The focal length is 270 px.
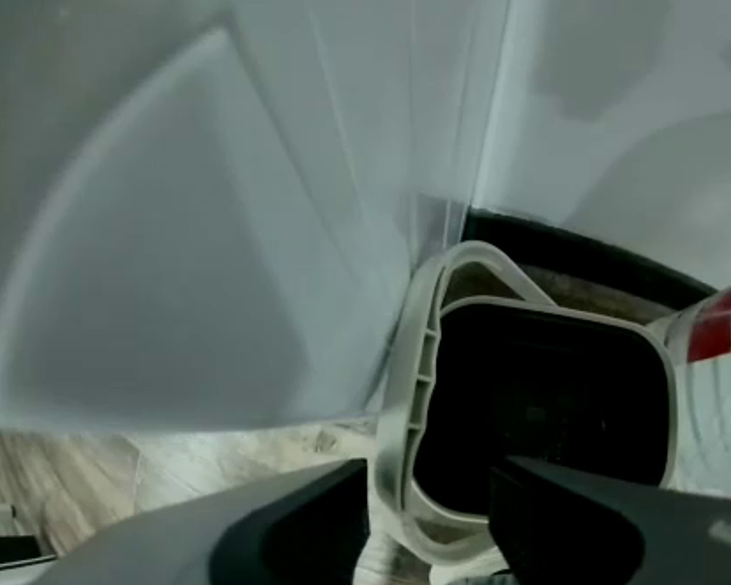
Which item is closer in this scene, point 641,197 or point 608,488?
point 608,488

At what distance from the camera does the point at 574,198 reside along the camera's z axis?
0.254 meters

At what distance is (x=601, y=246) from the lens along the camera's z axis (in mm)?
281

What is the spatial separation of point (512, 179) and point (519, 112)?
0.278 feet

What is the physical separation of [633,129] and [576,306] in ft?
0.922

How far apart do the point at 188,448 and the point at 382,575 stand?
14.37 inches

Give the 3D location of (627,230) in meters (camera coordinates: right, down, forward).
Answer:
(0.330, -0.094, 0.243)

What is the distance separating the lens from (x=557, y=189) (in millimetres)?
257

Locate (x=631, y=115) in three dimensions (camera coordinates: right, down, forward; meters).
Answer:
(0.226, -0.175, 0.148)

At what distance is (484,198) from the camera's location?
32.1cm

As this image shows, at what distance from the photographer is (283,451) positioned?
34.0 centimetres

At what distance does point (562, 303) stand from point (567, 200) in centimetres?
17.7

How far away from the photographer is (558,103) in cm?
18.1

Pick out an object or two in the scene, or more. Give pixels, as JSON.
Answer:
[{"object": "container", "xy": [553, 405]}]

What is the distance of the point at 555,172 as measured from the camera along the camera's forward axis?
0.790 feet

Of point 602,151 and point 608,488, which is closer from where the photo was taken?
point 608,488

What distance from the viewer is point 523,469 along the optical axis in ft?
0.182
